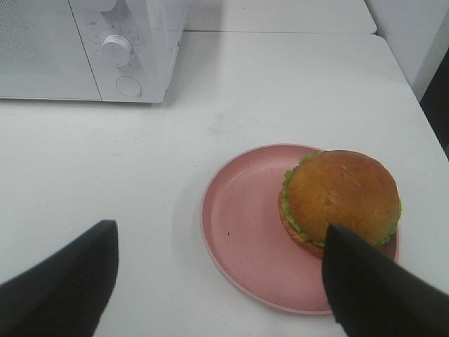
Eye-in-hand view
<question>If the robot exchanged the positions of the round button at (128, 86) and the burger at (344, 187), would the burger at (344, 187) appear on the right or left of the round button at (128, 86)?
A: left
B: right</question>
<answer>A</answer>
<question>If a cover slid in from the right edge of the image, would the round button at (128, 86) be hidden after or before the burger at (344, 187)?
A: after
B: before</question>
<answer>A</answer>
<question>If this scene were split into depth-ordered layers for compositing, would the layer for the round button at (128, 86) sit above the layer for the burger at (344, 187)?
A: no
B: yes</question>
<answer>A</answer>
